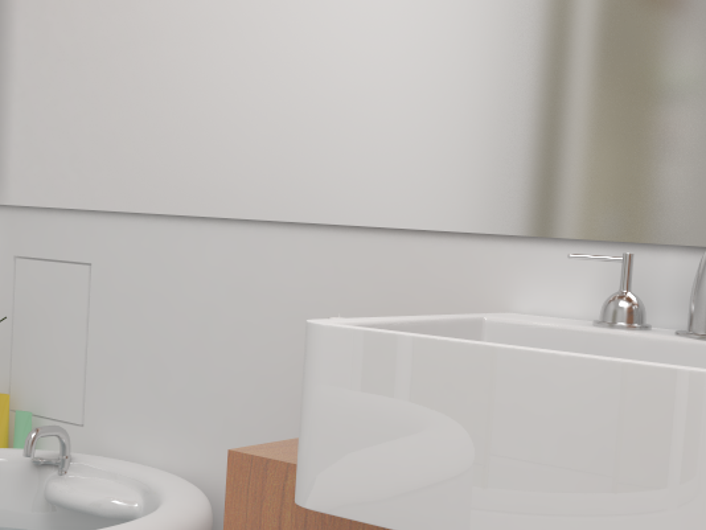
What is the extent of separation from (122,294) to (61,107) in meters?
0.41

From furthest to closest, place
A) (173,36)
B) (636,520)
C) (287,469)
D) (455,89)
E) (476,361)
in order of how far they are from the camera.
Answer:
(173,36)
(455,89)
(287,469)
(476,361)
(636,520)

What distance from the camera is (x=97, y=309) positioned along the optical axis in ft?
7.67

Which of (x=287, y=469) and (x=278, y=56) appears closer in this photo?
(x=287, y=469)

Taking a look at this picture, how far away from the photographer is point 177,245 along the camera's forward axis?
87.2 inches

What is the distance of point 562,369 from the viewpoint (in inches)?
46.2

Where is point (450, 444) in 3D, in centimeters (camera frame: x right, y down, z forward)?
(10, 19, 125)

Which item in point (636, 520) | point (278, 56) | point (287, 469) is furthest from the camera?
point (278, 56)

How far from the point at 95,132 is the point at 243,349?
1.85ft

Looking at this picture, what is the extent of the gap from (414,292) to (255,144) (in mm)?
419

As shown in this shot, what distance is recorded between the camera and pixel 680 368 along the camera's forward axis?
1106 mm

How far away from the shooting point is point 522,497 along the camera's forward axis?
119cm

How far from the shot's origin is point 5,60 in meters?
2.49

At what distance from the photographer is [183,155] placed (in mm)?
2200

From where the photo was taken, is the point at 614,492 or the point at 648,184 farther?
the point at 648,184

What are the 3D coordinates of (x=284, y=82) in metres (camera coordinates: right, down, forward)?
(-0.12, -0.32, 2.06)

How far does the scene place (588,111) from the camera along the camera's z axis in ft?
5.72

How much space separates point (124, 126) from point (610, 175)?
1.00 m

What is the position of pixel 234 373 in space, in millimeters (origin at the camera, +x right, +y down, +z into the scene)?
(-217, 199, 2132)

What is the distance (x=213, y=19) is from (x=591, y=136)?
0.78 m

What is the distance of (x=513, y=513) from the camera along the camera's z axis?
1.20 meters

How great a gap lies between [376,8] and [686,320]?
72cm
